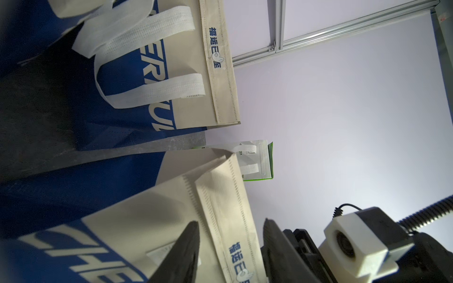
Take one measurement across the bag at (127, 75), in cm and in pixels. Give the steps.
Actual span ≈ 22.6 cm
Opposite edges: (67, 85), (231, 58)
Span in the image = √((231 - 67)² + (85 - 58)²) = 166 px
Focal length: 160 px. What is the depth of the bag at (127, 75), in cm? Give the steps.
Distance = focal length × actual span / span in the image = 160 × 22.6 / 166 = 21.8 cm
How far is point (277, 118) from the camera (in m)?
0.724
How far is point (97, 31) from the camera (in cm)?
14.5
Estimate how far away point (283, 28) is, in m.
0.583
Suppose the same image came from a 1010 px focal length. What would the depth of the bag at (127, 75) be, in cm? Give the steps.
Distance = focal length × actual span / span in the image = 1010 × 22.6 / 166 = 137.5 cm
